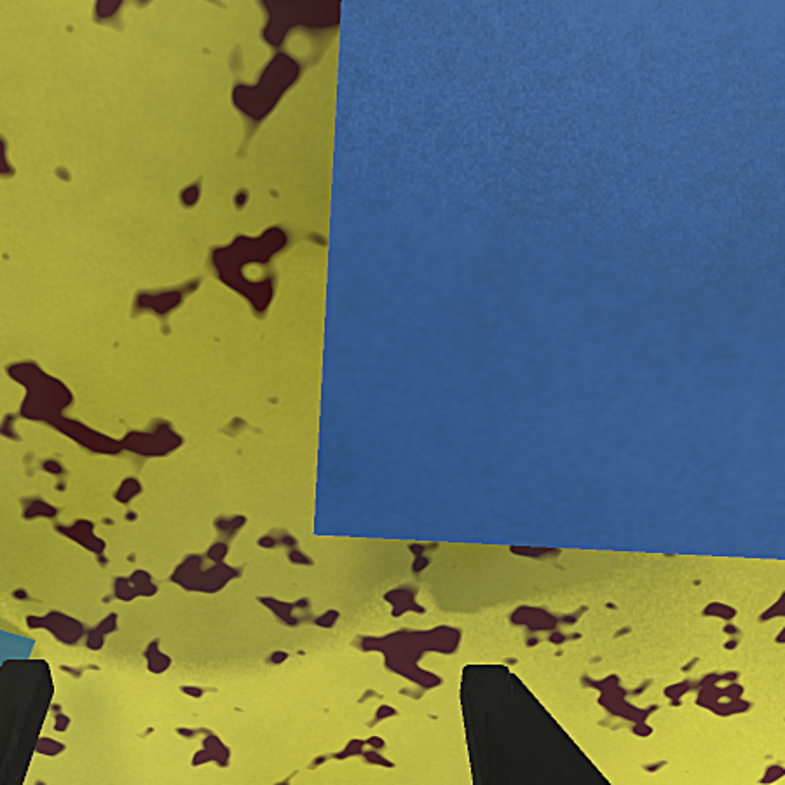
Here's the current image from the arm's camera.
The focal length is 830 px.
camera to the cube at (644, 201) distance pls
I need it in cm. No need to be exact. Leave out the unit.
5
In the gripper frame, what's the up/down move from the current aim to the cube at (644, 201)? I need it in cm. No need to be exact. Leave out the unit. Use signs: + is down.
-9
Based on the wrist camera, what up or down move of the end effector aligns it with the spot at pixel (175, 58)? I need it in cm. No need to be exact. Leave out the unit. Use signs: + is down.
-8
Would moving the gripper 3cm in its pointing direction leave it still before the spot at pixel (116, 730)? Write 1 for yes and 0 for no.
0
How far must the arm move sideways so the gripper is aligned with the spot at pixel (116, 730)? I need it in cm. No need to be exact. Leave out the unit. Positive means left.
3
